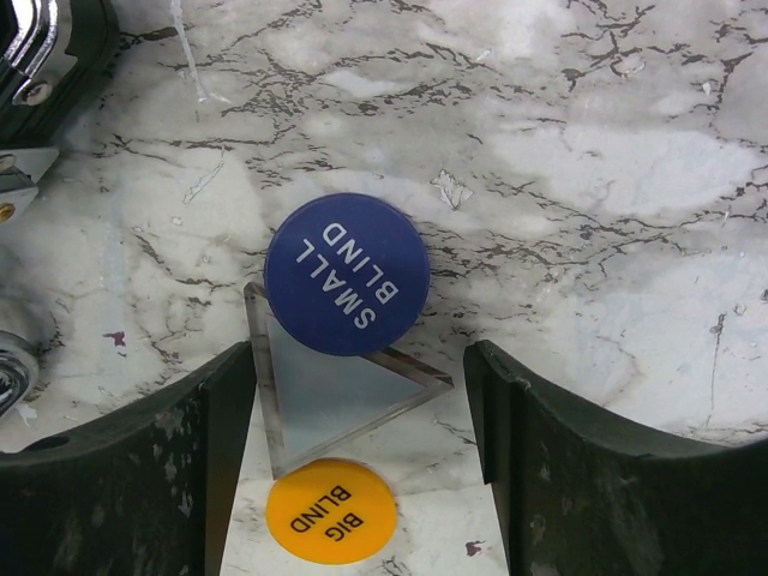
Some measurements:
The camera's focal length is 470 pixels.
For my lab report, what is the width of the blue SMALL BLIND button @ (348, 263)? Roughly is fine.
Approximately 5 cm.
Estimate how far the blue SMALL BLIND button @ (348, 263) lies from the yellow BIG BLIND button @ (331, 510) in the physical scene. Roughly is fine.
Approximately 10 cm.
